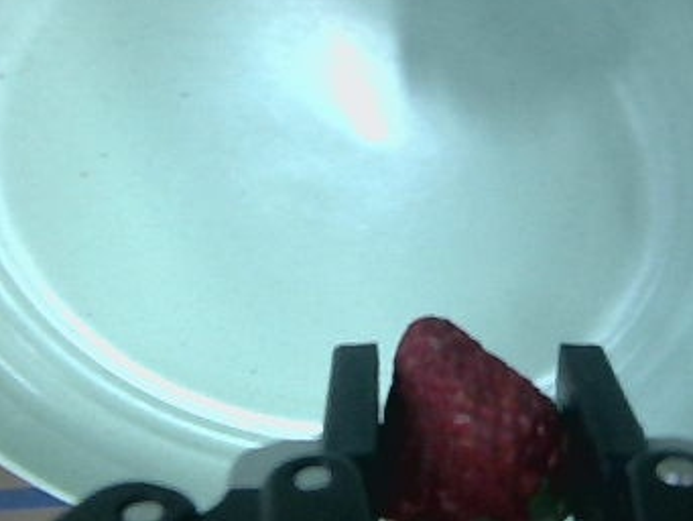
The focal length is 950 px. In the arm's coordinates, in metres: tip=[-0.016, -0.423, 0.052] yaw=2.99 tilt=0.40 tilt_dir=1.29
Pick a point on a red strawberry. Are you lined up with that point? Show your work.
Red strawberry: pixel (472, 442)
Going straight down, the gripper lands at: (473, 394)
Offset right in the image ≈ 0.000 m
Offset up in the image ≈ 0.013 m (measured in the arm's xy plane; from this camera angle, the point appears below the landing spot)
Image right, in the arm's axes = (cos(yaw), sin(yaw)) = (cos(2.99), sin(2.99)) = (-0.989, 0.151)
Image up, in the arm's axes = (-sin(yaw), cos(yaw)) = (-0.151, -0.989)
Move = offset right × image right + offset up × image up = 0.000 × (-0.989, 0.151) + 0.013 × (-0.151, -0.989) = (-0.002, -0.013) m
New position = tip + move = (-0.016, -0.423) + (-0.002, -0.013) = (-0.018, -0.436) m
Length of the move = √((-0.002)² + (-0.013)²) = 0.013 m
Lined up (within 0.02 m)? 0.013 < 0.02, so yes
